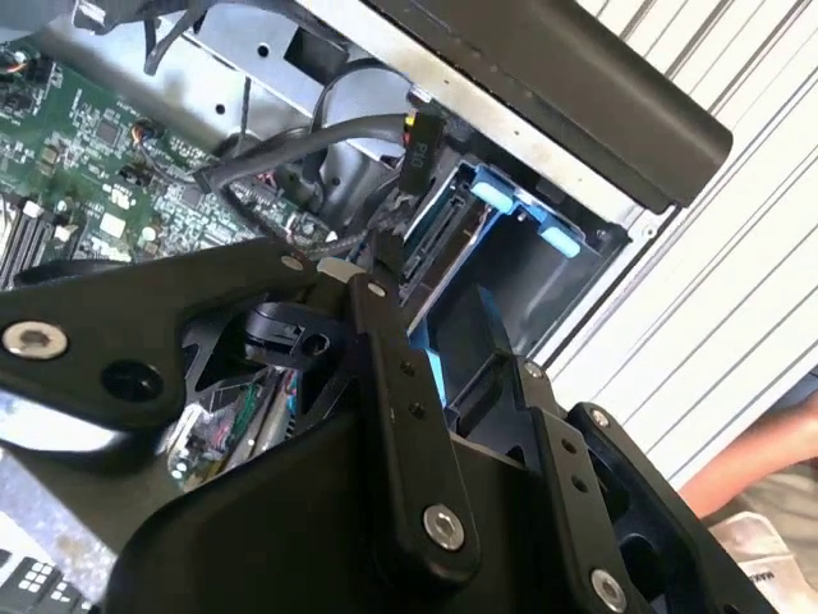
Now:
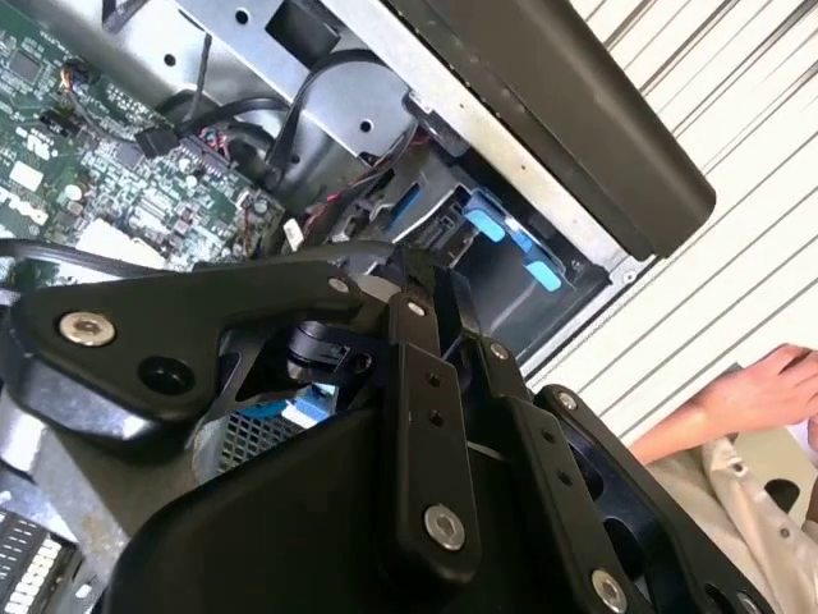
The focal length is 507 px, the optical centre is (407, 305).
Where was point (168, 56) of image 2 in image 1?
[218, 106]
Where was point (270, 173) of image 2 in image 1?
[313, 196]
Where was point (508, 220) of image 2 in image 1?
[518, 192]
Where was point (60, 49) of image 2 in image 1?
[132, 113]
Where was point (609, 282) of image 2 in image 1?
[628, 239]
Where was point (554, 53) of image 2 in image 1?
[526, 17]
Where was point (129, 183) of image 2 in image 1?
[194, 221]
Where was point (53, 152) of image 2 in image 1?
[131, 202]
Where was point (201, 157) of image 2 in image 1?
[251, 189]
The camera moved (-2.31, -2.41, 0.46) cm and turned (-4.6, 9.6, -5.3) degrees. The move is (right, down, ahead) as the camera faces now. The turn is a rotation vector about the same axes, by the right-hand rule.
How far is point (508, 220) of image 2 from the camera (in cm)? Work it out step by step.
Same point in image 1: (518, 192)
Lens distortion: small
Without the rotation = (518, 192) rotated by (4.6, -9.6, 5.3) degrees = (444, 159)
Disparity in x = 444 - 508 = -64 px
Pixels from centre = 444 - 407 = 37 px
Depth = (focal length * move right - pixels from centre * move ahead) / disparity = (507 * (-2.31) - 37 * 0.46) / (-64) = (-1171.17 - 17.02) / (-64) = -1188.19 / (-64) = 18.6 cm
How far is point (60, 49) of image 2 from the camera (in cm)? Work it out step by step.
Same point in image 1: (132, 113)
Lens distortion: small
Without the rotation = (132, 113) rotated by (4.6, -9.6, 5.3) degrees = (21, 6)
Disparity in y = 6 - 49 = -43 px
Pixels from centre = 6 - 305 = -299 px
Depth = (focal length * move down - pixels from centre * move ahead) / disparity = (507 * (-2.41) - (-299) * 0.46) / (-43) = (-1221.87 - (-137.54)) / (-43) = -1084.33 / (-43) = 25.2 cm
